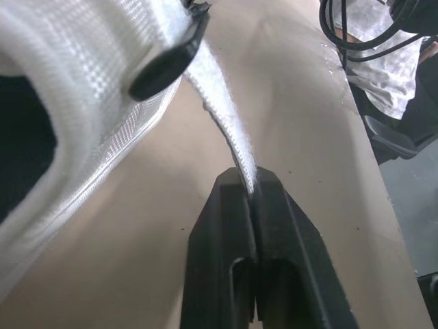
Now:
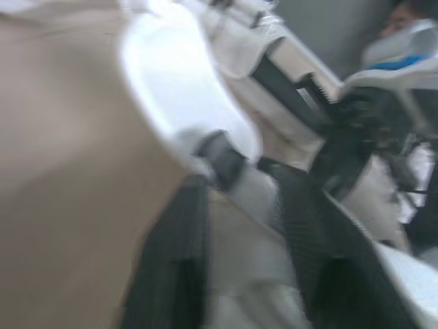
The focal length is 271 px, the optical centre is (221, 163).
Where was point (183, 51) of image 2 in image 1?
out of view
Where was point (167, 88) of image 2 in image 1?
out of view
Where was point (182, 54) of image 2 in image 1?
out of view
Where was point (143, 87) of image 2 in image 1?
out of view
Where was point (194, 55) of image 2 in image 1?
out of view
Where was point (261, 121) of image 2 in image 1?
out of view
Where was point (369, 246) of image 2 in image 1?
on the gripper
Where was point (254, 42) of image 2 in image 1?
out of view
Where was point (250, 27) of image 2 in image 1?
out of view
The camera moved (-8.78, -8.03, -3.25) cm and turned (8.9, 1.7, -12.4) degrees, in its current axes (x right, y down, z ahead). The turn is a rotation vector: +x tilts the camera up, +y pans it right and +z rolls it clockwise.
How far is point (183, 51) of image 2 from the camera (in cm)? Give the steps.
Match in image 1: out of view, so can't triangulate
Depth ≈ 12.4 cm
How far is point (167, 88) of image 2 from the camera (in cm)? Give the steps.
Match in image 1: out of view, so can't triangulate
Depth ≈ 11.8 cm
